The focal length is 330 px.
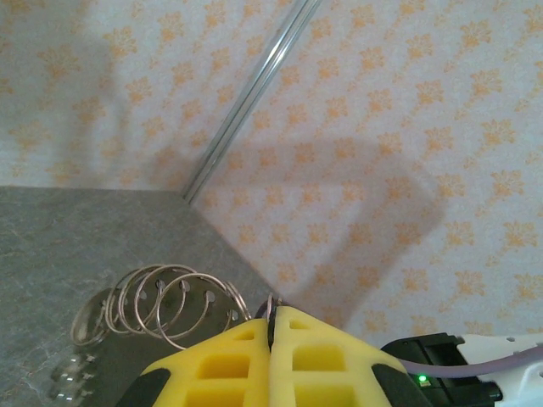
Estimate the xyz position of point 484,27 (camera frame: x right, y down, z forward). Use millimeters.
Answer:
(398, -324, 605)

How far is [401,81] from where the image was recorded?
673 millimetres

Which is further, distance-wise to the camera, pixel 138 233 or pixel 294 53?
pixel 294 53

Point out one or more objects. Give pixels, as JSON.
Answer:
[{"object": "keyring", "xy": [170, 298]}]

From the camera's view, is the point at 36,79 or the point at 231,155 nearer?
the point at 36,79

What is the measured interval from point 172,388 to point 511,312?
0.72m

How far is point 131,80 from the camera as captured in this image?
58.0 centimetres

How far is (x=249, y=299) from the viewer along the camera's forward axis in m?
0.67

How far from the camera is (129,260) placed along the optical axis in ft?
1.83

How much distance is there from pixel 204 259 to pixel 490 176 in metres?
0.57

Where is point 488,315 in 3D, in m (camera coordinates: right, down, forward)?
(0.409, 0.205, 0.612)

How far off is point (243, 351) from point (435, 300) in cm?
69.0

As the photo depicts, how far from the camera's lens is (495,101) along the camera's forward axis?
601 mm

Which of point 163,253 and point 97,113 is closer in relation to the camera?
point 97,113

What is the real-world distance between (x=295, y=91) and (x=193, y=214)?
389 millimetres

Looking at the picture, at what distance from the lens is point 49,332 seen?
0.38 meters

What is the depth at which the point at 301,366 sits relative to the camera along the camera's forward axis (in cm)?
7.1

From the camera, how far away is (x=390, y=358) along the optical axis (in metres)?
0.07
